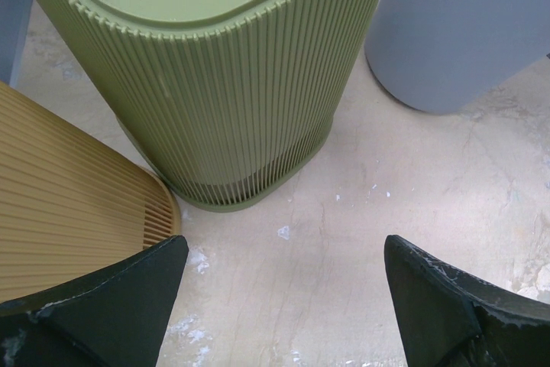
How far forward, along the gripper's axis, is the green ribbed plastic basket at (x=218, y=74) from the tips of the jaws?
64 mm
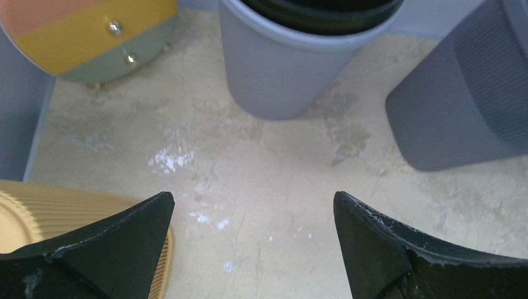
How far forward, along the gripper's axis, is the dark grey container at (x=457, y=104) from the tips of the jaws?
224 mm
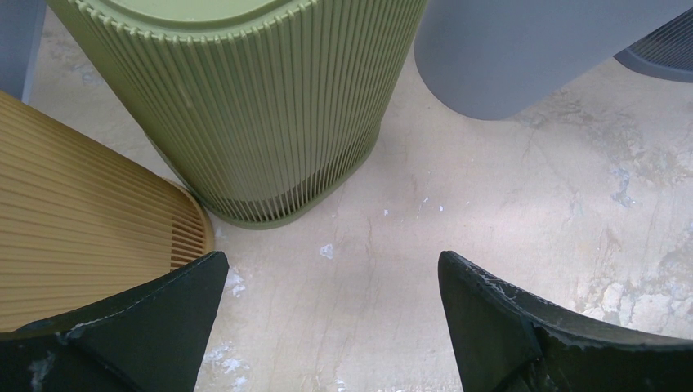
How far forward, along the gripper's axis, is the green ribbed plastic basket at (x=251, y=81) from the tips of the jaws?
56 mm
